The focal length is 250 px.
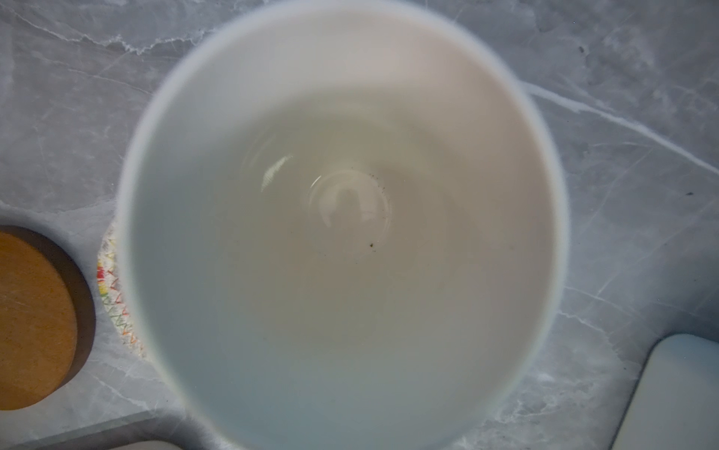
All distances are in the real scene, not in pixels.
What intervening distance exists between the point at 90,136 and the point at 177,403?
16.9 cm

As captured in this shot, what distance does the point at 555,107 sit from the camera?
0.147 metres

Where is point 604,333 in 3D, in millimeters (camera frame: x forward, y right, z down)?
(158, 159, 68)

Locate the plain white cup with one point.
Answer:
(342, 219)

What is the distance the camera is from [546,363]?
160 millimetres

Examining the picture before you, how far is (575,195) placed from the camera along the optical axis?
151mm

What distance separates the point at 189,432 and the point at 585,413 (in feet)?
0.854

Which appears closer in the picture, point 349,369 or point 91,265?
point 349,369

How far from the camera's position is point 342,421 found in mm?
62

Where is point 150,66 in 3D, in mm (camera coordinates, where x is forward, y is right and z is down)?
(151, -120, -85)

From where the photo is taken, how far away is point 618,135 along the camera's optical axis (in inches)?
5.82

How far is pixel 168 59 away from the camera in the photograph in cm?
15.0

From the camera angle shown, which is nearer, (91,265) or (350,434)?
(350,434)

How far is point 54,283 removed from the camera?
151 mm

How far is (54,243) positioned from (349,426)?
0.704 feet

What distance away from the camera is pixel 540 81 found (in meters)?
0.146

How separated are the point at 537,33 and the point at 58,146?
29.4 centimetres

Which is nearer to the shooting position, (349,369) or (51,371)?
(349,369)
